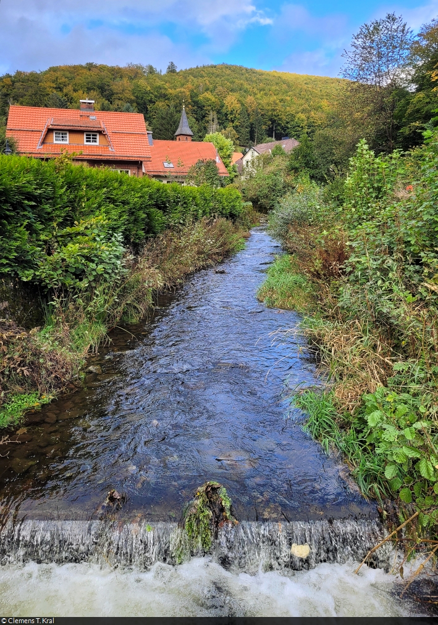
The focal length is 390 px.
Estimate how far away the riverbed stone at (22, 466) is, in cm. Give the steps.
Opposite edges: (12, 460), (35, 463)
Actual size ≈ 23.9 cm
Size in pixels = √((35 - 12)² + (463 - 460)²) = 23 px
Distance = focal length × actual size / size in pixels = 390 × 23.9 / 23 = 405.3 cm
